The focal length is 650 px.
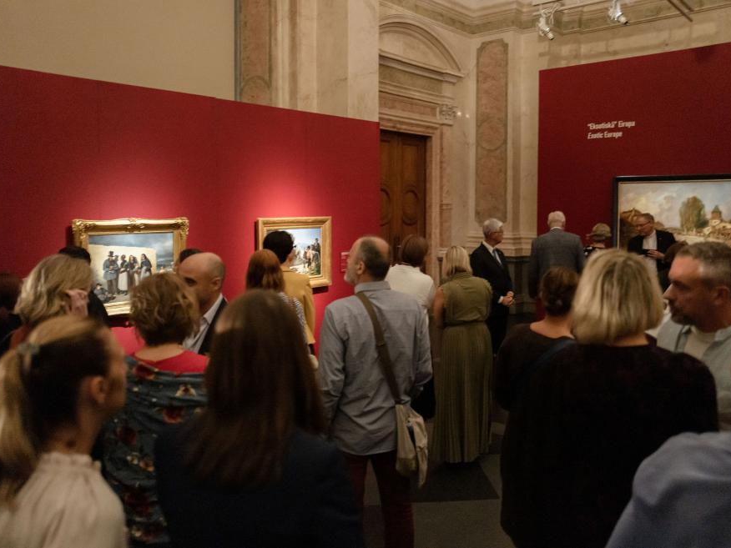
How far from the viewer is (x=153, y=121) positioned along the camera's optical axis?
5.58 m

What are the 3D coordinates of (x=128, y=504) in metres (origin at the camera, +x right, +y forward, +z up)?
(-0.85, 2.33, -0.82)

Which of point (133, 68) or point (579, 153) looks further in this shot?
point (579, 153)

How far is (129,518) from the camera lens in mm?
2339

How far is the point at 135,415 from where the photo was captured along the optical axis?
2254 mm

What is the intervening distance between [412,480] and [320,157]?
3761 mm

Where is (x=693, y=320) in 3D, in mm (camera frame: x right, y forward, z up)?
(1355, 2657, -193)

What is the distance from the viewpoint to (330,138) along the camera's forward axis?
292 inches

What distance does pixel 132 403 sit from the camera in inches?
88.8

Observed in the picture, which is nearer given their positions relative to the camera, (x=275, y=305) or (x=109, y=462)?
(x=275, y=305)

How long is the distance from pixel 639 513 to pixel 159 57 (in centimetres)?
789

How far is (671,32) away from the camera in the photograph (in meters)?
11.0

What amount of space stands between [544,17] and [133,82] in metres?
6.07

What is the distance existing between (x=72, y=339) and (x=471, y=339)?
13.2 ft

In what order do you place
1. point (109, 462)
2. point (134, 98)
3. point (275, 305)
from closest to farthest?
point (275, 305), point (109, 462), point (134, 98)

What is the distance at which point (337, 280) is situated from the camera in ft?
25.0

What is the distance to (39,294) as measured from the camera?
2697 millimetres

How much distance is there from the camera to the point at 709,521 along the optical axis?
4.46 ft

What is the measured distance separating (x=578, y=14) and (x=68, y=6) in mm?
8856

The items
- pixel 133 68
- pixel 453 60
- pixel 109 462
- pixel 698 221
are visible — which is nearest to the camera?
pixel 109 462

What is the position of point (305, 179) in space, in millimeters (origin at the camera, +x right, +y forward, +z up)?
(-664, 7126, 1035)

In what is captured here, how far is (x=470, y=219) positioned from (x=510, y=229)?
847 millimetres

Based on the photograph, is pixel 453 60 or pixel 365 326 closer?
pixel 365 326
